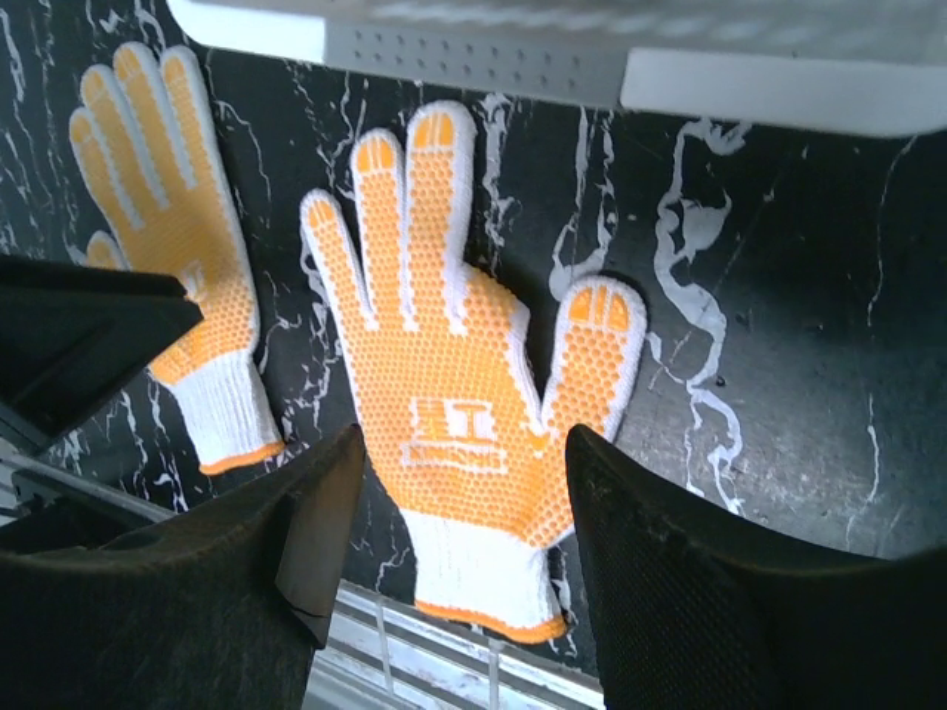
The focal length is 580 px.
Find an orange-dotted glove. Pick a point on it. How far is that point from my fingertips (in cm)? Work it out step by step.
Where the fingertips would meet: at (464, 437), depth ≈ 14.9 cm
Orange-dotted glove: at (142, 129), depth ≈ 31.1 cm
Ahead = object depth - fingertip depth = 31.1 - 14.9 = 16.2 cm
Right of the fingertips ≈ -17.7 cm
Down from the fingertips ≈ -14.5 cm
Straight-line distance = sqrt(ahead^2 + right^2 + down^2) = sqrt(16.2^2 + (-17.7)^2 + (-14.5)^2) = 28.0 cm
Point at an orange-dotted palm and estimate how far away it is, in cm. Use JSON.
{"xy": [462, 435], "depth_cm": 25.4}
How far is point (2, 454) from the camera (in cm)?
52.3
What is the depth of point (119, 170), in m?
0.327
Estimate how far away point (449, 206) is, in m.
0.226
